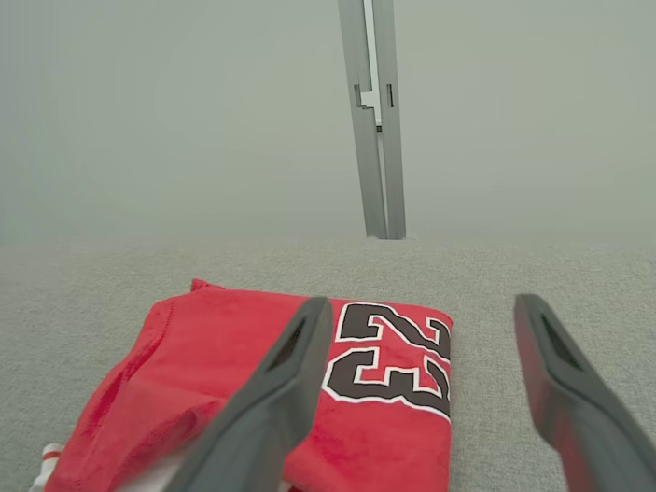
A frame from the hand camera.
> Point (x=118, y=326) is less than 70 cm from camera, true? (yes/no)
Yes.
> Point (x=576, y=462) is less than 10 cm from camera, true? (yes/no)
Yes.
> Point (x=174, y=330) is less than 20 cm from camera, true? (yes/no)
No.
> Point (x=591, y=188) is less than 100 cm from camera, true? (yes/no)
Yes.
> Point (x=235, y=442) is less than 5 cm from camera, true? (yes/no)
No.
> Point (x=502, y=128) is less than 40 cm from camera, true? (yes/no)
No.
